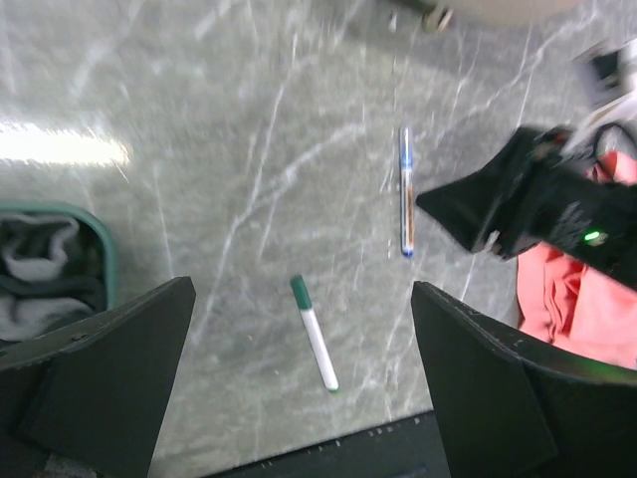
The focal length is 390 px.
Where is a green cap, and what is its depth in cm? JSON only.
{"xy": [297, 283], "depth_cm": 35.6}
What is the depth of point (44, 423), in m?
0.069
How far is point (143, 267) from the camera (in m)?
0.299
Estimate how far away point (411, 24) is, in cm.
39.4
